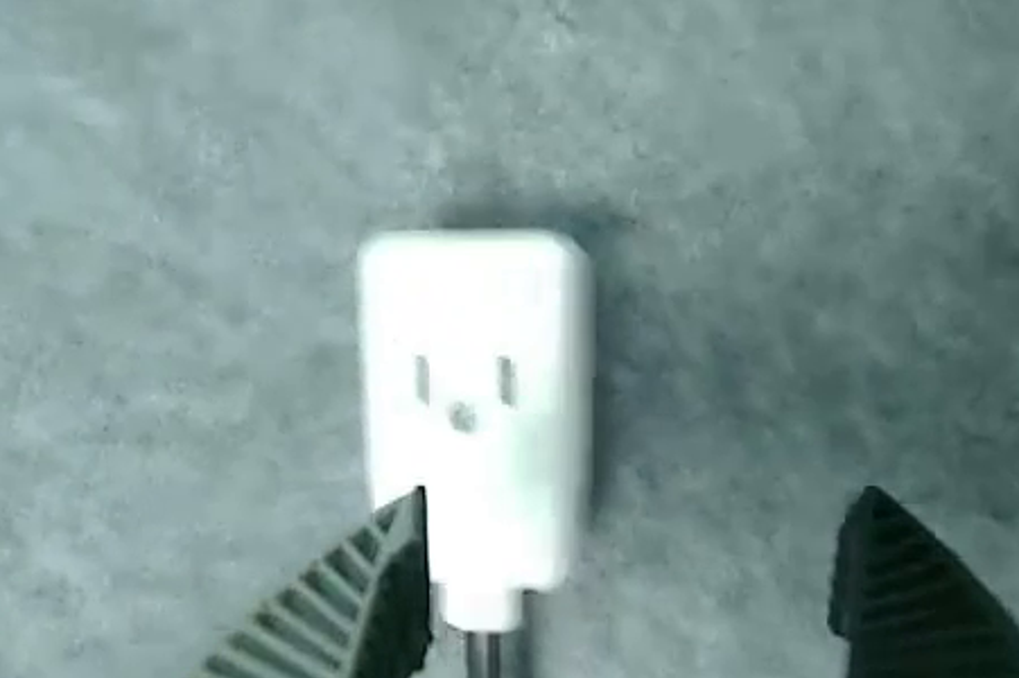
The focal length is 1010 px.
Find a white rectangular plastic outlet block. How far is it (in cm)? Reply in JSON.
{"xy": [475, 317], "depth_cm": 14.1}
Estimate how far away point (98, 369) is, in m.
0.17
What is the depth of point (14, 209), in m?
0.17
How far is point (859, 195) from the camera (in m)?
0.14
